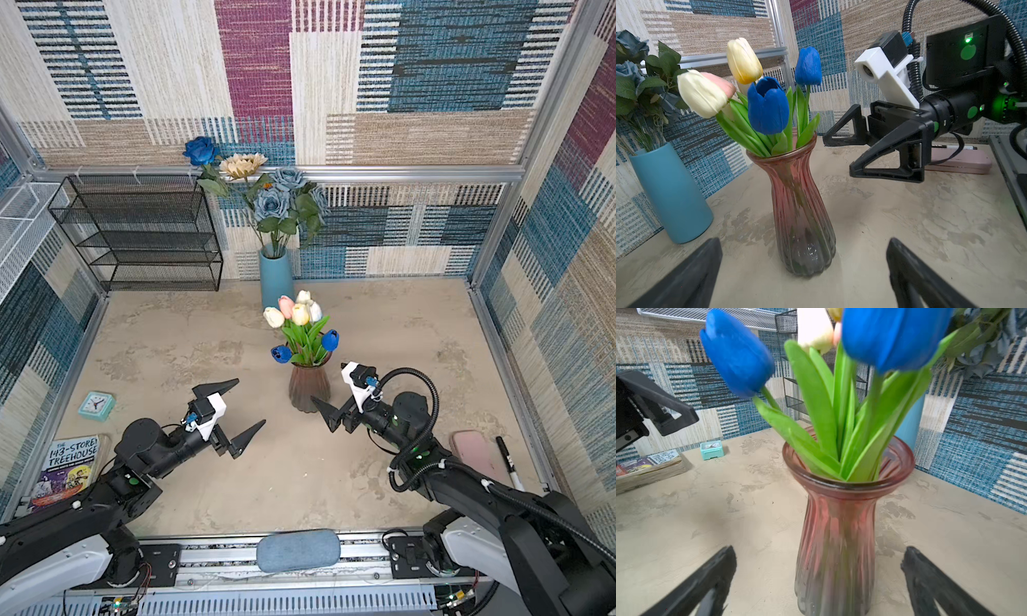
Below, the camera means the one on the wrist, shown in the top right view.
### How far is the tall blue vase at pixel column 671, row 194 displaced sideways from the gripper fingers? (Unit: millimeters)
For the tall blue vase at pixel column 671, row 194: 275 millimeters to the left.

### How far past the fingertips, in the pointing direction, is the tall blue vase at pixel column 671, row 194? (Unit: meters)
Roughly 0.233 meters.

